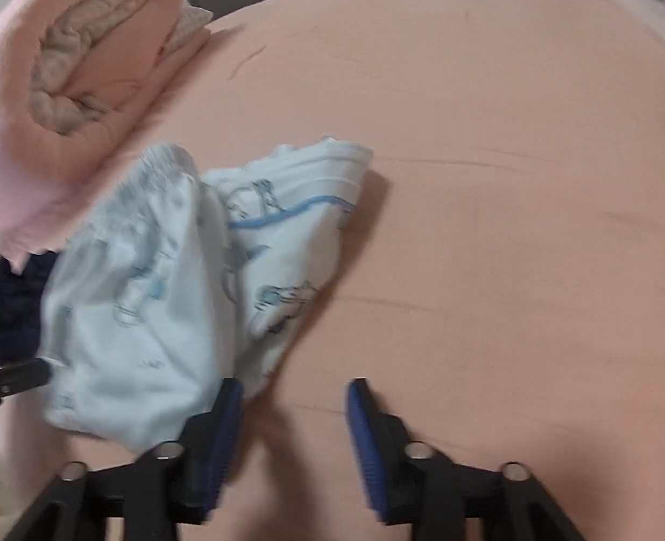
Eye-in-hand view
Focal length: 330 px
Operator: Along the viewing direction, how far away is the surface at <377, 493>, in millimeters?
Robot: 64 mm.
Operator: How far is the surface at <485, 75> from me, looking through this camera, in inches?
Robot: 8.0 in.
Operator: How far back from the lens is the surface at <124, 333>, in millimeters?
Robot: 129 mm.
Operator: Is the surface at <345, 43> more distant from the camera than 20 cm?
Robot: Yep.
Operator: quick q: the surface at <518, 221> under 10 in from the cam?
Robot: Yep.
